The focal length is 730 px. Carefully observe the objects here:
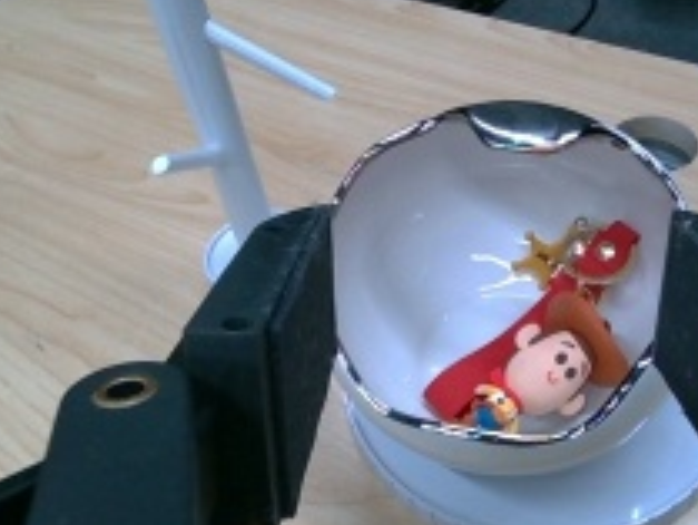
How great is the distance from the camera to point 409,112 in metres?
0.447

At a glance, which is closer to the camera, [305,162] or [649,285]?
[649,285]

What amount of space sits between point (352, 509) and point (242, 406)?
22.7 cm

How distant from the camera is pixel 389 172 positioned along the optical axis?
0.921ft

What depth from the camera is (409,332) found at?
30.5cm

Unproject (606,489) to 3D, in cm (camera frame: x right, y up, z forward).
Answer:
(9.4, -8.3, 25.8)

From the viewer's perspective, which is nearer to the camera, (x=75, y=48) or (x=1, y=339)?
(x=1, y=339)

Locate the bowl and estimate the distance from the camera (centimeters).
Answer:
(495, 292), 31.4 centimeters

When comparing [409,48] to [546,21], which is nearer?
[409,48]

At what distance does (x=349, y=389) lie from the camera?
0.810 ft

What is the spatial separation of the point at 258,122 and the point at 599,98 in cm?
21.3

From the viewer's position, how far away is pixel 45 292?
0.396 m

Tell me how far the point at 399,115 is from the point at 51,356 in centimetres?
23.3

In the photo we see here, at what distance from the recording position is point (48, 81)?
53.5 cm

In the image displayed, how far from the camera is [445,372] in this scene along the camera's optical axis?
0.278 metres

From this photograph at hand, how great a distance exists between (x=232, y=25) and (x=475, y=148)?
322mm

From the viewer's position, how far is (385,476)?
280 millimetres

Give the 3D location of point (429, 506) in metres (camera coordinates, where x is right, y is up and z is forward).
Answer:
(0.030, -0.090, 0.268)
